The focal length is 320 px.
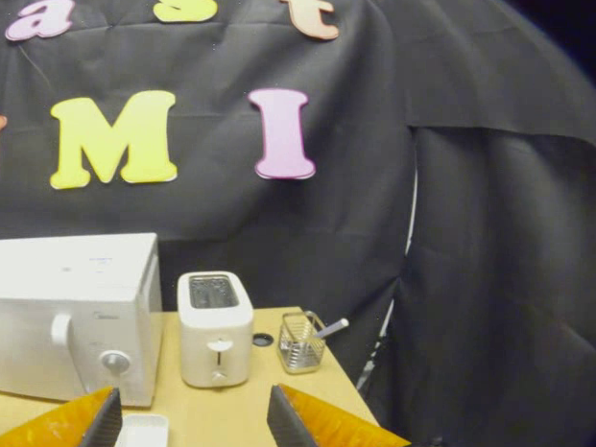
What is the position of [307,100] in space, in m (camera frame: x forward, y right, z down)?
(0.851, 0.059, -0.413)

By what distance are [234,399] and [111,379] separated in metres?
0.219

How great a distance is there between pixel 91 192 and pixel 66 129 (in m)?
0.231

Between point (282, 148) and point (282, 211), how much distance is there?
20.5cm

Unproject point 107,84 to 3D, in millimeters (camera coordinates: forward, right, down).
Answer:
(674, -485, -489)

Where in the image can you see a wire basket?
(301,345)

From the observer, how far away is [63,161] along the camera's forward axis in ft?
2.136

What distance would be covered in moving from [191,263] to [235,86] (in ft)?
1.979

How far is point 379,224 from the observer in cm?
97.4

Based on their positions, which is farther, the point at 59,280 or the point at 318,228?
the point at 318,228

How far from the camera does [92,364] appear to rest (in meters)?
0.309

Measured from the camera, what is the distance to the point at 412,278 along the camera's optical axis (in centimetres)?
97.1

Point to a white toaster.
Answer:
[217,332]

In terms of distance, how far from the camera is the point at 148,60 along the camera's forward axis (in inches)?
27.86

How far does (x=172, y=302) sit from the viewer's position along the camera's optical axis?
2.602 ft

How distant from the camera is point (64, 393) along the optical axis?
29.8 cm

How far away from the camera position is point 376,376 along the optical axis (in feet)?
3.467

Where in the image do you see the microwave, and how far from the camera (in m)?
(47,328), 0.275 m

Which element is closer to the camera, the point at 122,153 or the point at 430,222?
the point at 122,153

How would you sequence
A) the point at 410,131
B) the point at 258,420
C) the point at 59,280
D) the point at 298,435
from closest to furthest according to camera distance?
the point at 298,435, the point at 59,280, the point at 258,420, the point at 410,131
